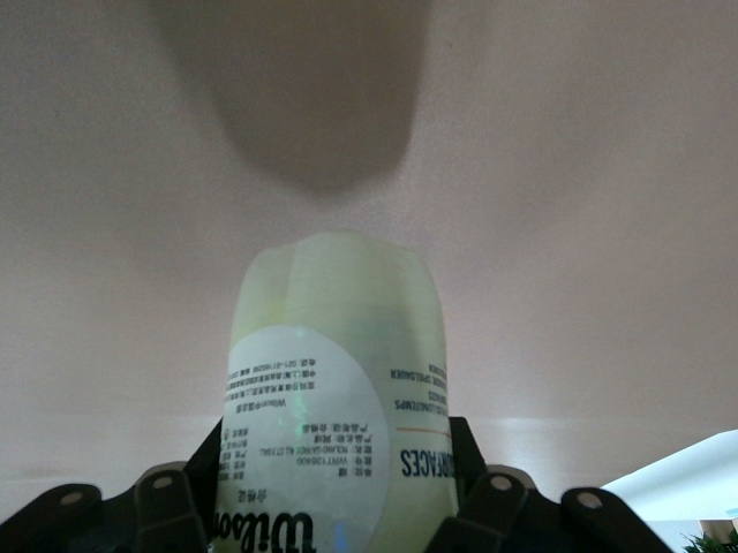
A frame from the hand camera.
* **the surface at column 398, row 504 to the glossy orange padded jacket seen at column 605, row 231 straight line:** not visible
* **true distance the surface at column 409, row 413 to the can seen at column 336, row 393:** 0.021 meters
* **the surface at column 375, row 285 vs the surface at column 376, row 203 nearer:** the surface at column 375, row 285
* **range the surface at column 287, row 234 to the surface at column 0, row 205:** 0.126 meters
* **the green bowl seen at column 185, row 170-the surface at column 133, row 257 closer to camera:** green bowl not found
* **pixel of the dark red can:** not visible
